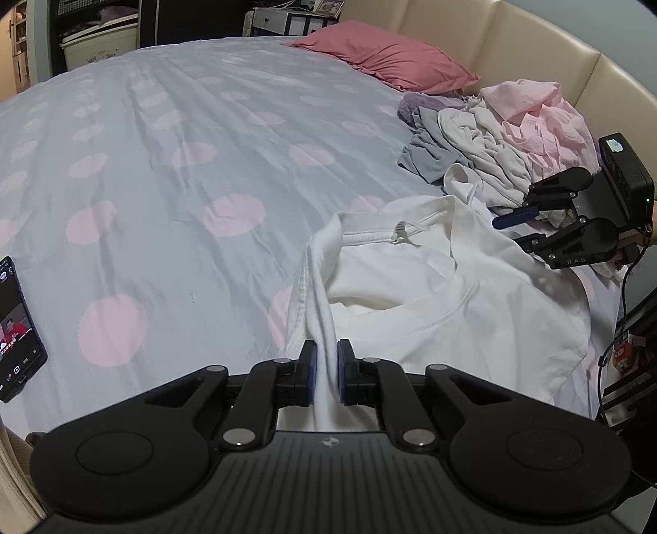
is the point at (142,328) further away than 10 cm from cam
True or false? True
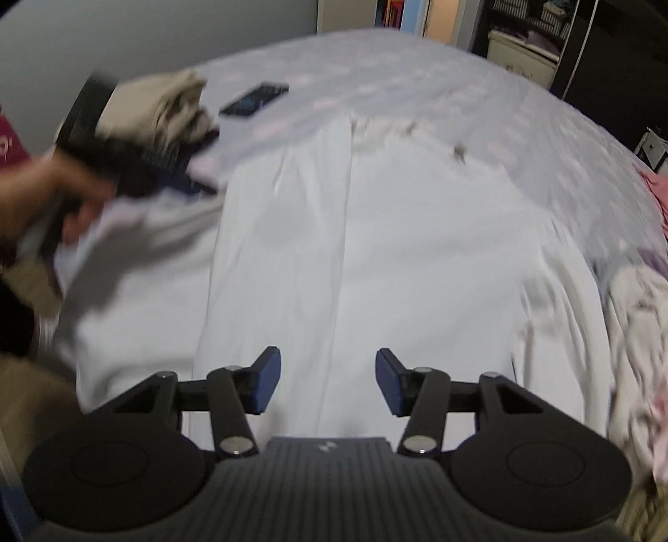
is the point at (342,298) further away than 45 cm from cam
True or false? False
